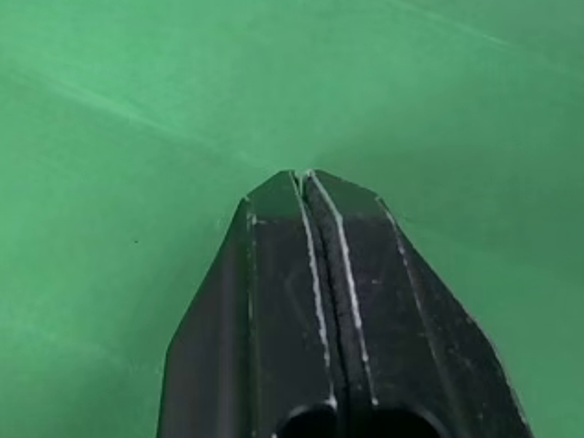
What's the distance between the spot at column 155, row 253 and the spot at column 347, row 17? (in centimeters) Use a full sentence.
The estimated distance from the spot at column 347, row 17 to the spot at column 155, row 253 is 5.6 cm.
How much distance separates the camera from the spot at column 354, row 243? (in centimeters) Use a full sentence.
The spot at column 354, row 243 appears at a camera distance of 7.1 cm.
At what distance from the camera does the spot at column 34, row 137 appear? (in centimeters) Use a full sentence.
The spot at column 34, row 137 sits 10.3 cm from the camera.
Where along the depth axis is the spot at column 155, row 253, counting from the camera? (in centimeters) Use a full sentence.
The distance from the camera to the spot at column 155, row 253 is 9.8 cm.
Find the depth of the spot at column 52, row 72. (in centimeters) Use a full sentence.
From the lens, the spot at column 52, row 72 is about 10.9 cm away.
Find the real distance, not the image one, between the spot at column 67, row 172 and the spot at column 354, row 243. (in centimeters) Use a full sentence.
The estimated distance from the spot at column 354, row 243 to the spot at column 67, row 172 is 5.0 cm.
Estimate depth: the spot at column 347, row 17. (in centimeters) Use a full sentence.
The range from the camera to the spot at column 347, row 17 is 12.6 cm.
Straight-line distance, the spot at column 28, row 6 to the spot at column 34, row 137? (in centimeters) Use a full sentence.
The spot at column 28, row 6 and the spot at column 34, row 137 are 2.5 cm apart.
